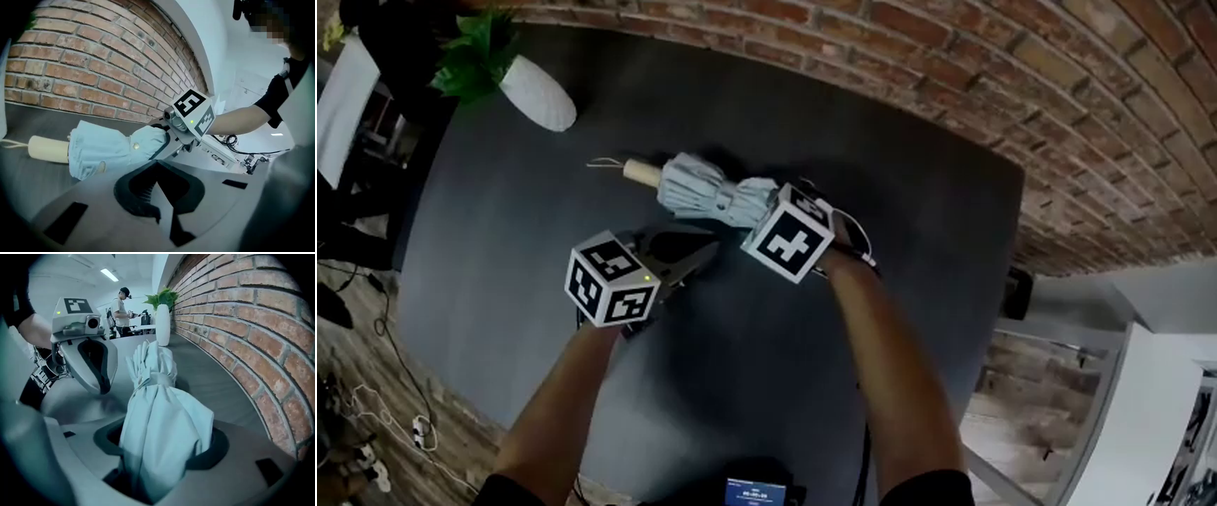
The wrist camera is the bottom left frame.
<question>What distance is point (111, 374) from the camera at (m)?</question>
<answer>About 0.091 metres</answer>
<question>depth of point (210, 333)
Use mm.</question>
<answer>About 277 millimetres</answer>
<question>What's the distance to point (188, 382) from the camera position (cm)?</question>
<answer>About 19.1 centimetres</answer>
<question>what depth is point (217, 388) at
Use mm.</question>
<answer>About 167 millimetres</answer>
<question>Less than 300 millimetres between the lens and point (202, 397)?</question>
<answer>Yep</answer>
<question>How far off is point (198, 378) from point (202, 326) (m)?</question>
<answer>About 0.333 metres</answer>
